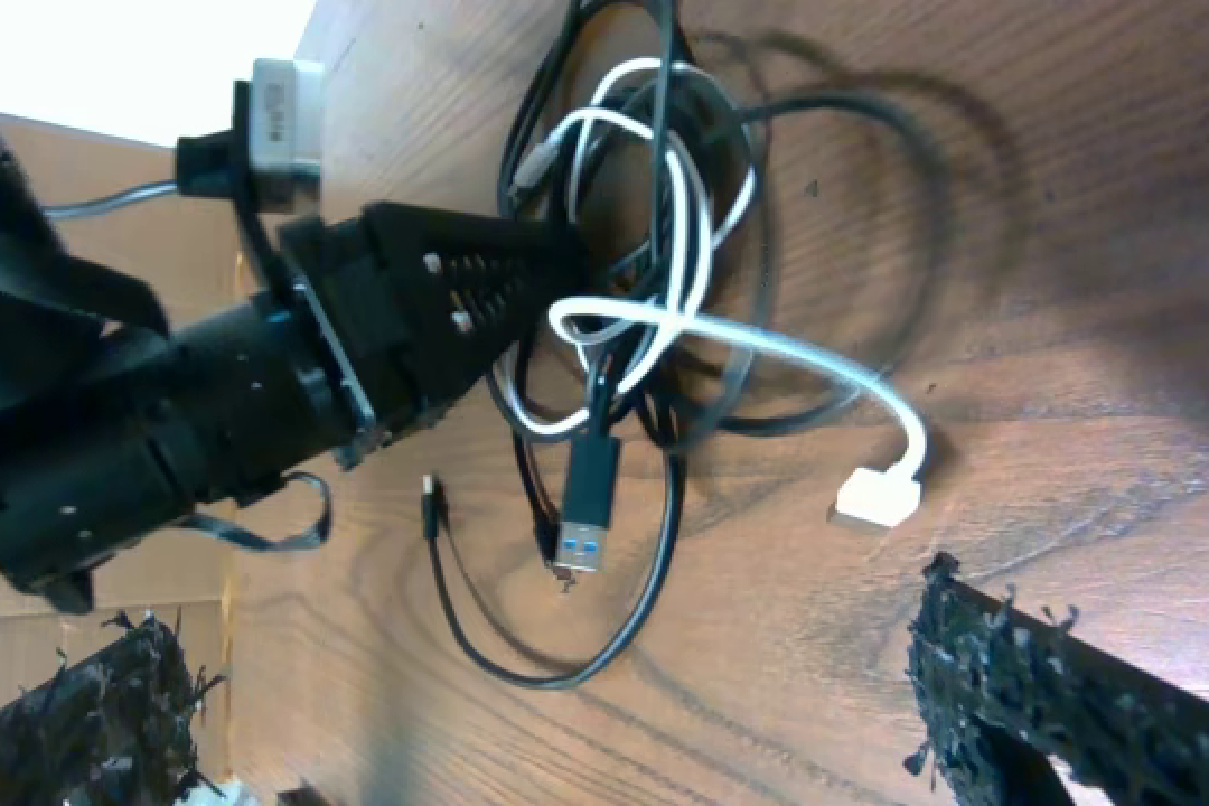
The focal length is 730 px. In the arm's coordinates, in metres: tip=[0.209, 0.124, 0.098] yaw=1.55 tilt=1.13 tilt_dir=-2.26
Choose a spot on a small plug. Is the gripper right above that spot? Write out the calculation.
Small plug: pixel (881, 495)
Going straight down, the gripper lands at: (984, 615)
Offset right in the picture ~ -0.019 m
Offset up in the picture ~ 0.026 m
Picture right, in the arm's axes = (cos(yaw), sin(yaw)) = (cos(1.55), sin(1.55)) = (0.021, 1.000)
Picture up, in the arm's axes = (-sin(yaw), cos(yaw)) = (-1.000, 0.021)
Move = offset right * picture right + offset up * picture up = -0.019 * (0.021, 1.000) + 0.026 * (-1.000, 0.021) = (-0.026, -0.018) m
New position = tip + move = (0.209, 0.124) + (-0.026, -0.018) = (0.183, 0.106) m
Length of the move = sqrt((-0.026)**2 + (-0.018)**2) = 0.032 m
Lined up (within 0.02 m)? 0.032 >= 0.02, so no
